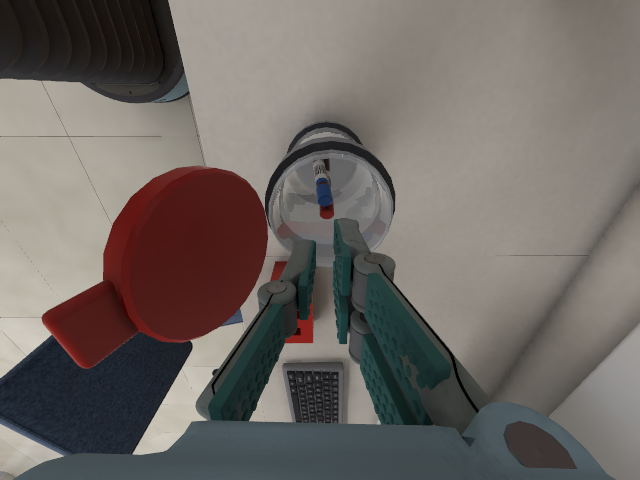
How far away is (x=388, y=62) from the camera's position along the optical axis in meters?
0.266

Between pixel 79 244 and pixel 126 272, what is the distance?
6.232ft

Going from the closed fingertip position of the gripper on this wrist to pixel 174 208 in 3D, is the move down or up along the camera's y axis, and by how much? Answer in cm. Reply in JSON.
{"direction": "up", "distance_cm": 2.8}

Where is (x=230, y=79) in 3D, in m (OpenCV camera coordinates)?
(-0.100, -0.179, 0.273)

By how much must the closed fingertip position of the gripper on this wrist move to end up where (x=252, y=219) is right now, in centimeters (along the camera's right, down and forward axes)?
(-4.4, -2.7, 2.1)

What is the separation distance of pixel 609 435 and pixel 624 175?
35.8 cm

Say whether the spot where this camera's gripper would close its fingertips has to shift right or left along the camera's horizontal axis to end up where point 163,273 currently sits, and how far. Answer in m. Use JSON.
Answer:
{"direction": "left", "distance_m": 0.069}

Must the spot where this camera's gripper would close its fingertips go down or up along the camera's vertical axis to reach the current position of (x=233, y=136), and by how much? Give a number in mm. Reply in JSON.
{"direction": "up", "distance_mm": 143}

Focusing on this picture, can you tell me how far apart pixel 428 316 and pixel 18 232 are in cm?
214.5

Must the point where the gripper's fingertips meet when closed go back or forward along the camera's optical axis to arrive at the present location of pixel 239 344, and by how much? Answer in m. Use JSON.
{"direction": "back", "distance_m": 0.060}

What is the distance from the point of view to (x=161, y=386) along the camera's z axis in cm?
86.2

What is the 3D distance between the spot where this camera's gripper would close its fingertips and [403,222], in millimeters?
269

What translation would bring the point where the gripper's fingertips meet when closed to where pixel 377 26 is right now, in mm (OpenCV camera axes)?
(56, -233, 121)

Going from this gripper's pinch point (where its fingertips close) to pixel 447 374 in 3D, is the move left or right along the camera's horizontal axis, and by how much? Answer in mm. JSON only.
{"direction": "right", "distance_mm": 23}

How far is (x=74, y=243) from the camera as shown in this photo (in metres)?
1.434

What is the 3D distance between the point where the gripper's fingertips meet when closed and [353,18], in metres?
0.268

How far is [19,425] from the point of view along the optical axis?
0.538m

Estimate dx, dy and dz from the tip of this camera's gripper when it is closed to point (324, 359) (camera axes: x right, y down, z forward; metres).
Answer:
(0.007, 0.247, 0.406)

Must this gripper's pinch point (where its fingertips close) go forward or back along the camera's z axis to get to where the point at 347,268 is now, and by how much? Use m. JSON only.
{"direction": "back", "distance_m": 0.035}

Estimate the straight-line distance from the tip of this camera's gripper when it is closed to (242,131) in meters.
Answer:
0.246
